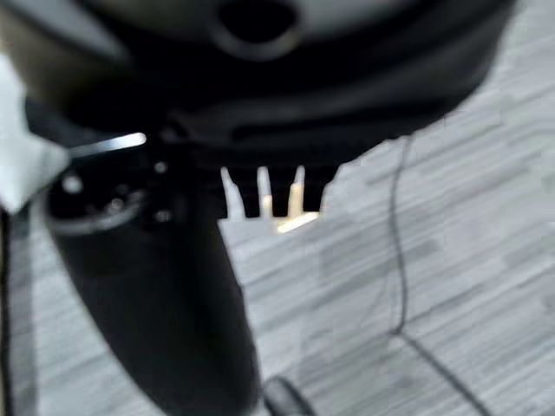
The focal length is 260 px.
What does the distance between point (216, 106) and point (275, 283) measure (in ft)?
2.027

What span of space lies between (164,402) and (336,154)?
0.320 feet

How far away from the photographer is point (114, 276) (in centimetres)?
6.5

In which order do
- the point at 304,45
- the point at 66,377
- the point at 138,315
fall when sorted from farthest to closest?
1. the point at 66,377
2. the point at 138,315
3. the point at 304,45

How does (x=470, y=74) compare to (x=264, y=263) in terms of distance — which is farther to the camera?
(x=264, y=263)

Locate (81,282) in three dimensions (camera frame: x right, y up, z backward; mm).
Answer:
(-48, -16, -65)

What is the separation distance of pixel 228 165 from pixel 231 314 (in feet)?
0.156

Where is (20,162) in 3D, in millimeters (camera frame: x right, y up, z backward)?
(-646, 136, -656)

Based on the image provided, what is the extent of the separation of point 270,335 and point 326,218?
31.8cm

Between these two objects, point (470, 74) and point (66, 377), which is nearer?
point (470, 74)

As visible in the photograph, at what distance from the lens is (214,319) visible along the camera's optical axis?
0.080m

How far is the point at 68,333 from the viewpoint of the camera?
65.2 centimetres

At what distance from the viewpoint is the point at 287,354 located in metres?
0.573

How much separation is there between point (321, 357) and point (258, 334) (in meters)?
0.146

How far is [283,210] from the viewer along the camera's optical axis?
0.474 feet

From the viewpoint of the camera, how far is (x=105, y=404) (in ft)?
1.873

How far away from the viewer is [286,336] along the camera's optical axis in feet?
1.930

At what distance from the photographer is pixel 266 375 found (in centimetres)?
56.3

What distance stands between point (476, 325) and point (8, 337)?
1.061 m

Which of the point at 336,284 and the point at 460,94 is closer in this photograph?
the point at 460,94

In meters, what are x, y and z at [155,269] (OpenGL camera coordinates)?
(-0.031, -0.014, -0.067)

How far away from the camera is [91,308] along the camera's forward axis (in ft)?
0.228

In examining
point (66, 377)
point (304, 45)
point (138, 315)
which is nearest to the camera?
point (304, 45)
